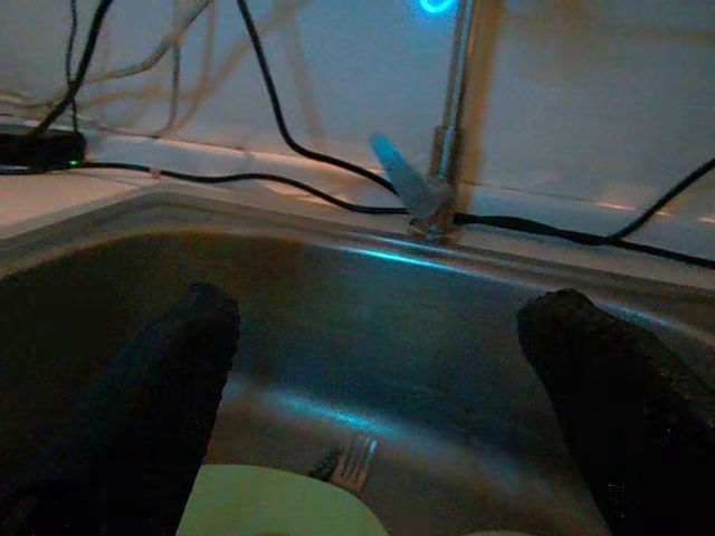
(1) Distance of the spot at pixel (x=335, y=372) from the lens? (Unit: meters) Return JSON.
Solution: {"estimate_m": 0.383}
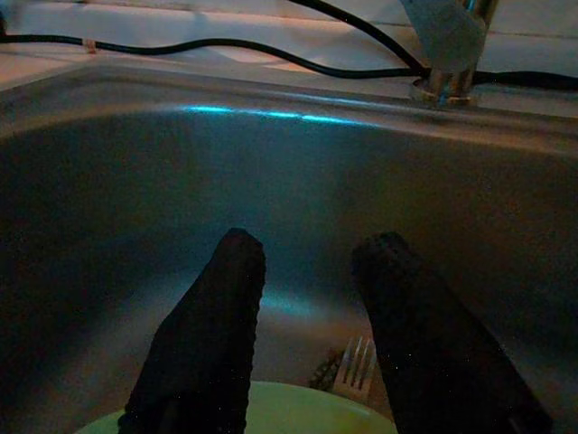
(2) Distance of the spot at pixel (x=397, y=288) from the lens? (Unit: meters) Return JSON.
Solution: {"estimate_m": 0.077}
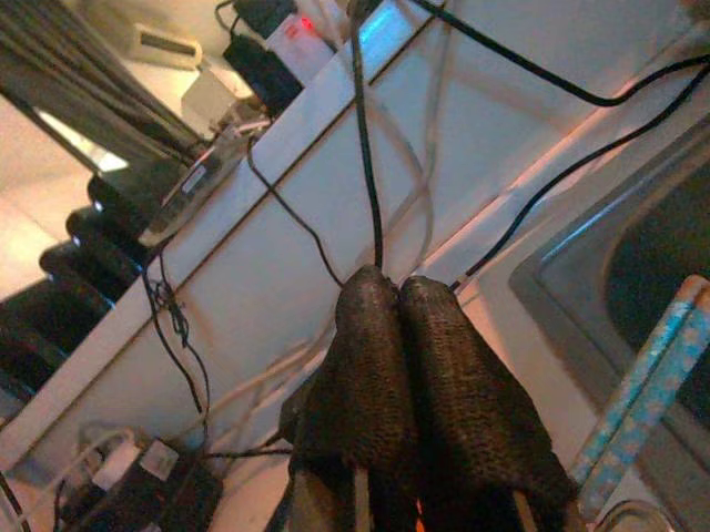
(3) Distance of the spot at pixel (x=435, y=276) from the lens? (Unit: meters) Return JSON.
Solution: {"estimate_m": 0.468}
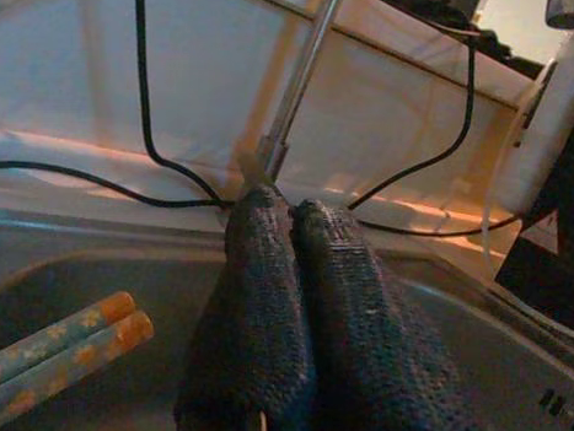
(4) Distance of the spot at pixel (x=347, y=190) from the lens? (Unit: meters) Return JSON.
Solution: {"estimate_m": 0.605}
